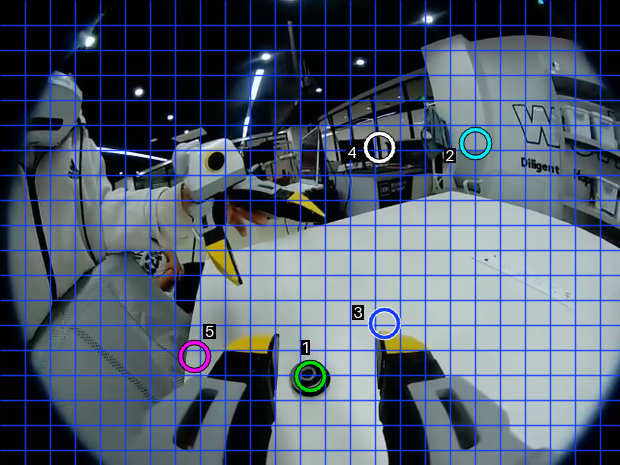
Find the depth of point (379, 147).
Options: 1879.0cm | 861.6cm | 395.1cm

395.1cm

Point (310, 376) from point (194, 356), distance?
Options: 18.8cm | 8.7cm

18.8cm

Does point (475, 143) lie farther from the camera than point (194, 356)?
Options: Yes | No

Yes

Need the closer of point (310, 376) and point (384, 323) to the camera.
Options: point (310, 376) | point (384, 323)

point (310, 376)

